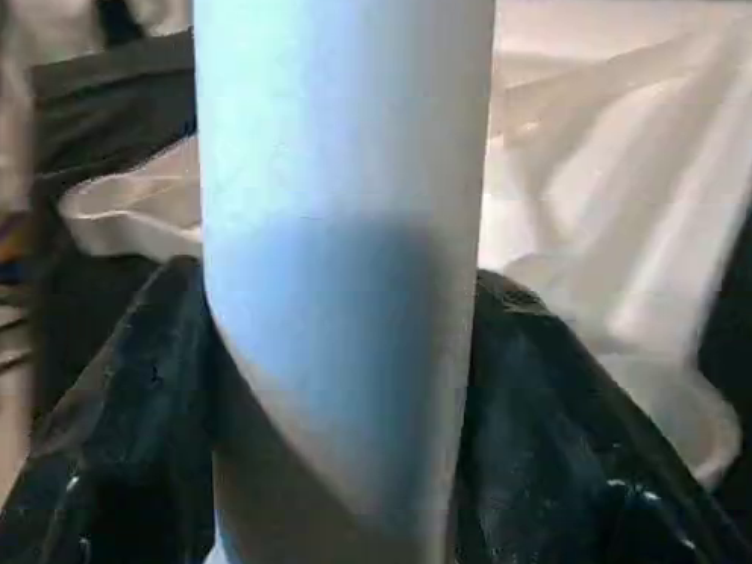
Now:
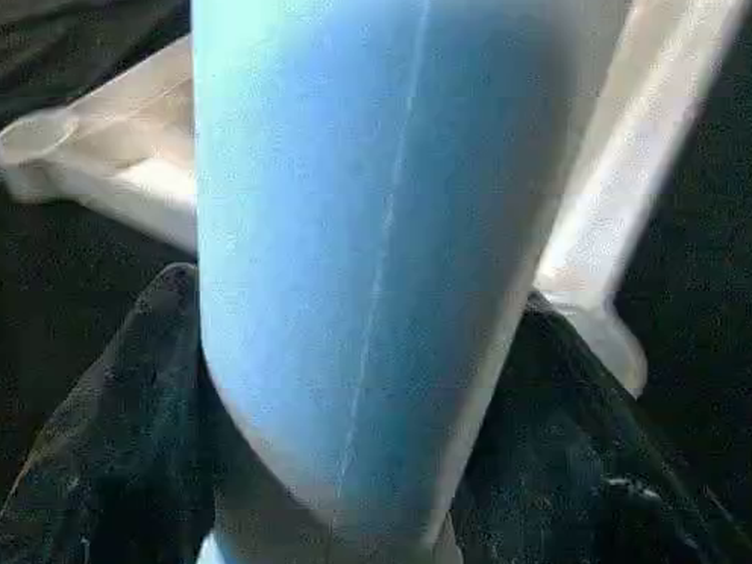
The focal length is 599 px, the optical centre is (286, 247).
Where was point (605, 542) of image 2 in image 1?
on the gripper
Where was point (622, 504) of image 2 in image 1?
on the gripper
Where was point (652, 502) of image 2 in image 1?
on the gripper
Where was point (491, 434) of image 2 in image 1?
on the gripper
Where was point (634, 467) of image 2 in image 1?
on the gripper
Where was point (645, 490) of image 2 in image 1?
on the gripper
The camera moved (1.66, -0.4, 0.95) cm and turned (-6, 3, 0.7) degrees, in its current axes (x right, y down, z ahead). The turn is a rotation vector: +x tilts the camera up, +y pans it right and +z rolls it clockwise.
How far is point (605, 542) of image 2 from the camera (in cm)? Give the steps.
Match in image 1: it moves with the camera, so can't triangulate
Depth ~ 6.3 cm
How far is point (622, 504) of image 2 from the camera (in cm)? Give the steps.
Match in image 1: it moves with the camera, so can't triangulate
Depth ~ 6.1 cm
